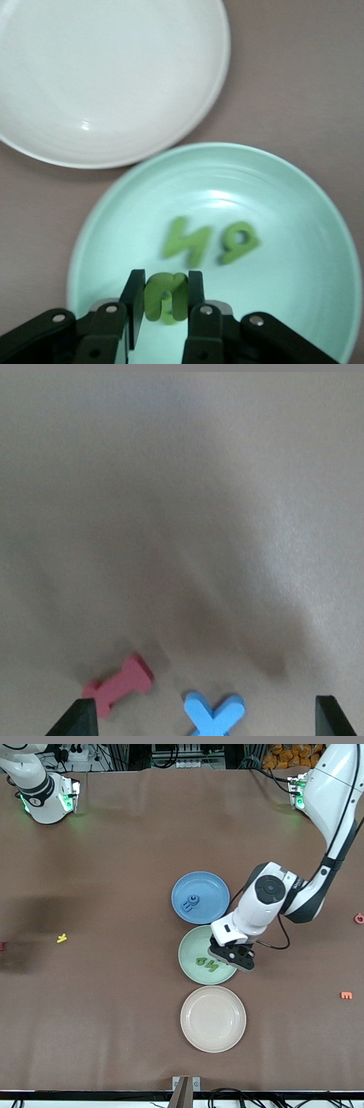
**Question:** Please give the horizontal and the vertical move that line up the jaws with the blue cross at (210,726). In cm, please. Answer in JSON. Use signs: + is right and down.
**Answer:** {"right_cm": 0.1, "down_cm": 1.5}

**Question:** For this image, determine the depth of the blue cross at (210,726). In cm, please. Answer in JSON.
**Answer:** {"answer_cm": 17.5}

